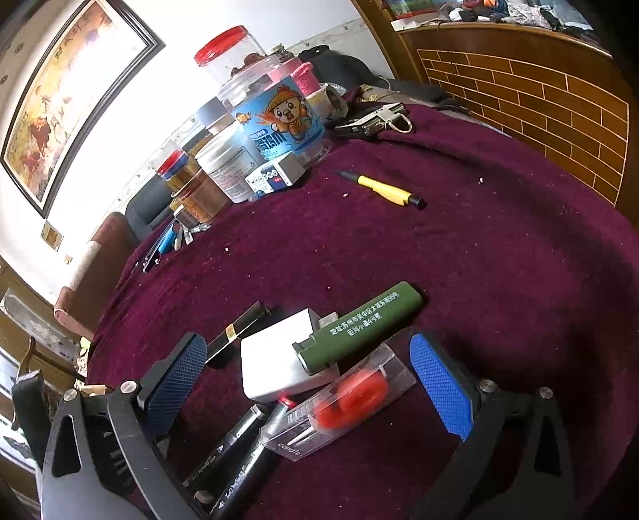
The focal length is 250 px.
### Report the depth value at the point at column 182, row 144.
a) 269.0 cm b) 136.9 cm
b

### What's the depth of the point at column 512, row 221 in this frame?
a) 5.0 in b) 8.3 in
a

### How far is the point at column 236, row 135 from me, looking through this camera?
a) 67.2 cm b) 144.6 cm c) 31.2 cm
c

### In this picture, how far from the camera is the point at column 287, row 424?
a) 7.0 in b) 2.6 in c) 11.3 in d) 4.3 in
d

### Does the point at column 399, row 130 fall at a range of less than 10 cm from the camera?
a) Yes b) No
b

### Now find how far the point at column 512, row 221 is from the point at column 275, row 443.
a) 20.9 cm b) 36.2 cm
a

